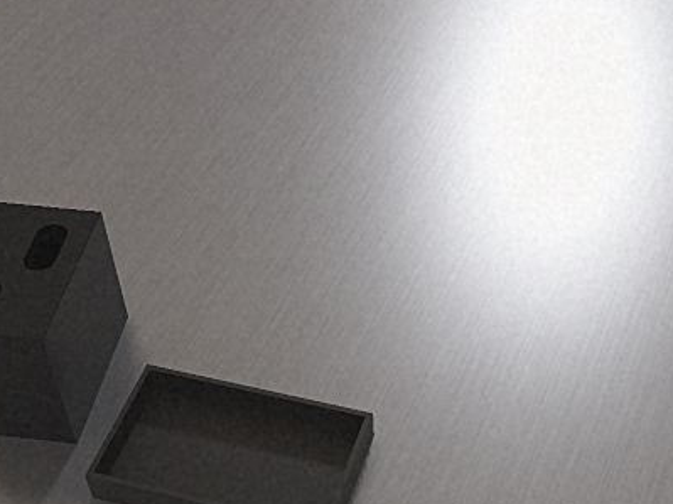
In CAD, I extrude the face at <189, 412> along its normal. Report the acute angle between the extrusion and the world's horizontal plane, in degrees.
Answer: 90
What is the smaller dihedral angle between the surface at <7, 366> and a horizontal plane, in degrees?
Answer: 90
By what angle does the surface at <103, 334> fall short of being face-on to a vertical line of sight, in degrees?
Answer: 90
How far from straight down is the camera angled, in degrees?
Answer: 46
